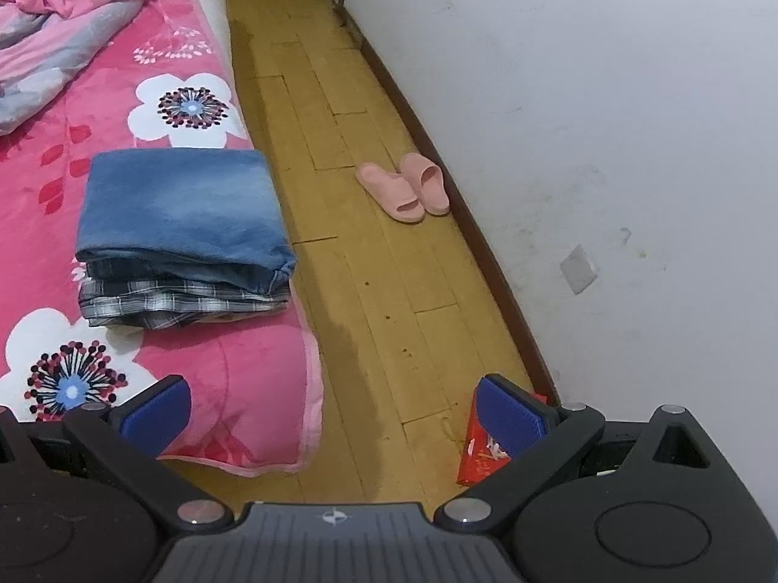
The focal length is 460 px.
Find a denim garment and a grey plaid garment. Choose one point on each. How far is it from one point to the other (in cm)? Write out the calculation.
Denim garment: pixel (187, 214), depth ≈ 50.2 cm
Grey plaid garment: pixel (140, 302), depth ≈ 47.0 cm
Difference in the image plane ≈ 10.9 cm
Depth difference = 50.2 - 47.0 = 3.2 cm
Total distance = √(difference in the image plane² + depth difference²) = √(10.9² + 3.2²) = 11.4 cm
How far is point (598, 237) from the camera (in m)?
0.83
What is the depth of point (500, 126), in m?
1.08
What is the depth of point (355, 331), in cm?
111.5
